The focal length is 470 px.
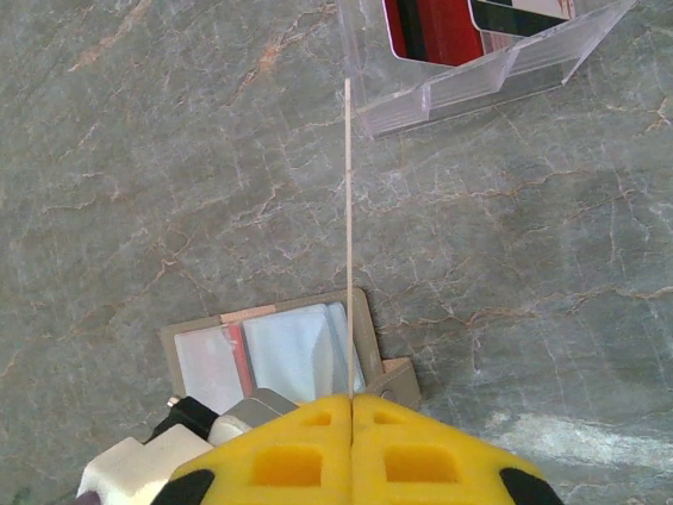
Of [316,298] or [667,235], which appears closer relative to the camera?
[667,235]

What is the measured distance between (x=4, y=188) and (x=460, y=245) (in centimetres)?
40.3

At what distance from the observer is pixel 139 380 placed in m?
0.34

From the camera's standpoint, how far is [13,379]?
17.22 inches

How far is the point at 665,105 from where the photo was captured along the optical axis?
0.556 ft

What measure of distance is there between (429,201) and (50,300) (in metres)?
0.34

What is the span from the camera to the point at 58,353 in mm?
394

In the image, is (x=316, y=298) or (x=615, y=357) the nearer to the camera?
(x=615, y=357)

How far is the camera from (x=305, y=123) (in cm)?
25.1

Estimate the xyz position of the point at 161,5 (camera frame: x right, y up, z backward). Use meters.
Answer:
(-0.112, 0.158, -0.295)

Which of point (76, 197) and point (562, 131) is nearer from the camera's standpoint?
point (562, 131)

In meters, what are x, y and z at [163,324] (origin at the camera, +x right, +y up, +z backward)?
(-0.119, -0.050, -0.326)

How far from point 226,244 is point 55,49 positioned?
0.721ft

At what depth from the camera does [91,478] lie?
0.462 ft

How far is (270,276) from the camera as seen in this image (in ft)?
0.90

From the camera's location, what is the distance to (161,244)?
31.8 centimetres

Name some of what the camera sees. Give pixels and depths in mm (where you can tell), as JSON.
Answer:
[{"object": "clear plastic slotted stand", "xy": [492, 67]}, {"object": "card holder", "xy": [296, 353], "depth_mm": 258}]

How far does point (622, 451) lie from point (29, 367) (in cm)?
45.4
